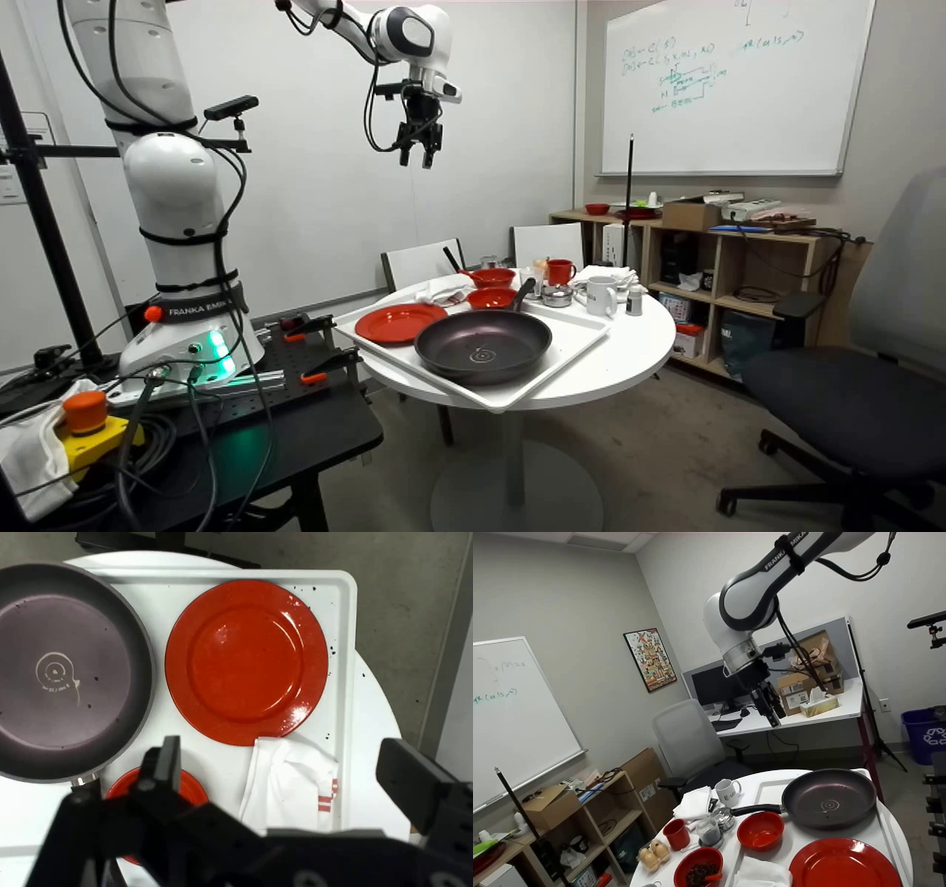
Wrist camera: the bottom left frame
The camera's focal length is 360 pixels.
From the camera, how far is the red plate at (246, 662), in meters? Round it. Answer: 0.57 meters.
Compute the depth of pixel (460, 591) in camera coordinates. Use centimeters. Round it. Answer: 143 centimeters.
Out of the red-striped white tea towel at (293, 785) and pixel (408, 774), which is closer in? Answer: Pixel (408, 774).
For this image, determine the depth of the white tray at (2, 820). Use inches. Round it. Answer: 22 inches.
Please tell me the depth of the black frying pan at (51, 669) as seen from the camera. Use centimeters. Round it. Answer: 53 centimeters.
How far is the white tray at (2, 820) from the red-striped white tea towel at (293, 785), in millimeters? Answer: 467 millimeters.
